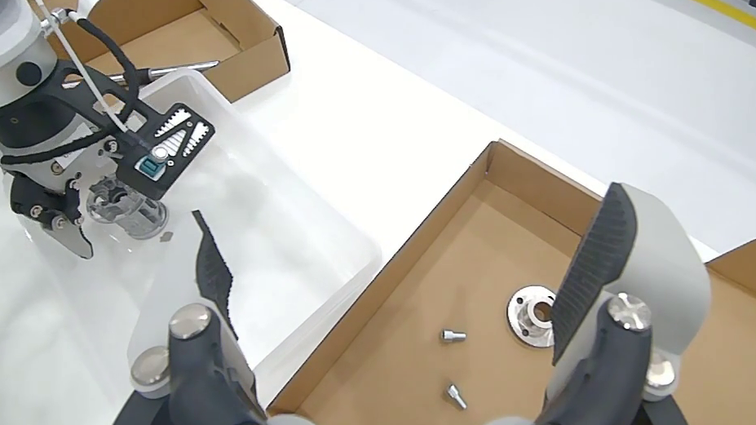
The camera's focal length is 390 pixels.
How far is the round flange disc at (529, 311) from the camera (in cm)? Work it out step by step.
Real span ≈ 5.1 cm
Opposite edges: (528, 345), (531, 285)
Span in pixels = √((531 - 528)² + (345 - 285)²) = 60 px
Distance = focal length × real span / span in pixels = 390 × 5.1 / 60 = 33.1 cm
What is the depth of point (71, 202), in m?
0.308
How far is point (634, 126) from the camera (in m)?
1.067
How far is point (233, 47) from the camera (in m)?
0.528
